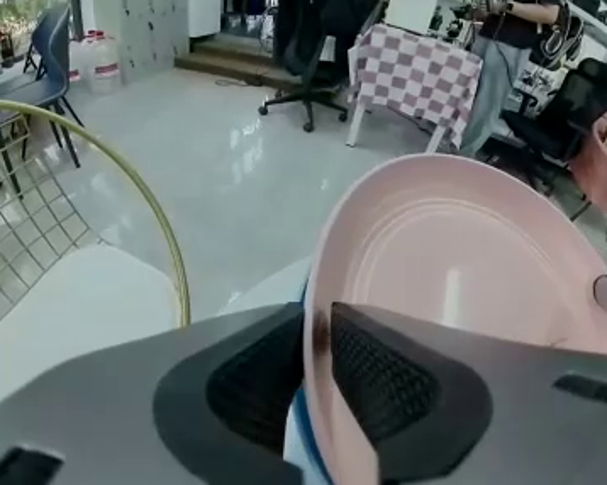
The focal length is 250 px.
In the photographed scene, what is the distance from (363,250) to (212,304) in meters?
0.821

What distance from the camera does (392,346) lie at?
0.087 metres

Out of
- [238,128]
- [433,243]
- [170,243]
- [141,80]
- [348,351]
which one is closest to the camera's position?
[348,351]

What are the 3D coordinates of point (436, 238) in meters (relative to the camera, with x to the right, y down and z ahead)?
(0.086, 0.000, 0.156)

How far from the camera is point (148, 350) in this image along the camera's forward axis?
0.300 feet

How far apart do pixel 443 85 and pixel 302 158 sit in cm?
87.3

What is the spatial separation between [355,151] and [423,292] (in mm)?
1504

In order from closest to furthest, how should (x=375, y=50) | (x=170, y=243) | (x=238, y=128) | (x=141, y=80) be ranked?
(x=170, y=243)
(x=375, y=50)
(x=238, y=128)
(x=141, y=80)

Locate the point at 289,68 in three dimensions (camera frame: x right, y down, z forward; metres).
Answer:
(-0.097, -1.042, 1.313)

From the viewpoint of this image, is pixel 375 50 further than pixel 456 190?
Yes

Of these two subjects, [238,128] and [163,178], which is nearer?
[163,178]

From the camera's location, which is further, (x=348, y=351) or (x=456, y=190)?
(x=456, y=190)

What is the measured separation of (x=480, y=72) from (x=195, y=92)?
2.043 m

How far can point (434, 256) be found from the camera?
155mm

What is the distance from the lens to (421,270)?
151 millimetres

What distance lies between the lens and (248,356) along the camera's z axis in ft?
0.293

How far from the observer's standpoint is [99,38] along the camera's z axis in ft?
4.141

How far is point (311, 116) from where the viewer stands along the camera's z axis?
1536 millimetres

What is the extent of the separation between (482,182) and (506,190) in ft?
0.070

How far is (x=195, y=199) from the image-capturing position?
1.105 metres

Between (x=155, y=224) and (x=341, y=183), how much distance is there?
0.905 meters

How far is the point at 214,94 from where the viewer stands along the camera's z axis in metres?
1.754

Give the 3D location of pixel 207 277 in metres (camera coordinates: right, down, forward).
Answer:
(-0.340, 0.132, 0.911)
